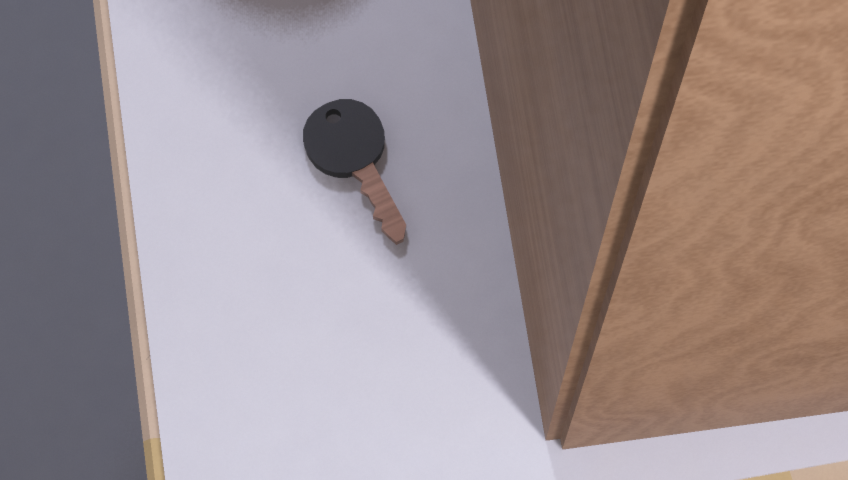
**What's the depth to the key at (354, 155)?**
Around 0.405 m.

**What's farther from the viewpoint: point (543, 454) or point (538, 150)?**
Point (543, 454).

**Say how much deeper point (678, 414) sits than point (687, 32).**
Around 0.164 m.

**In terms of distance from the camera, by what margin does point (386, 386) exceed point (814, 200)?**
Around 0.133 m.

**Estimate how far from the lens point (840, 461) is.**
Around 0.380 m.

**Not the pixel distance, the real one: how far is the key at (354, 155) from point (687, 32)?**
Around 0.210 m.

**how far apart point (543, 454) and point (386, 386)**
Around 0.040 m.

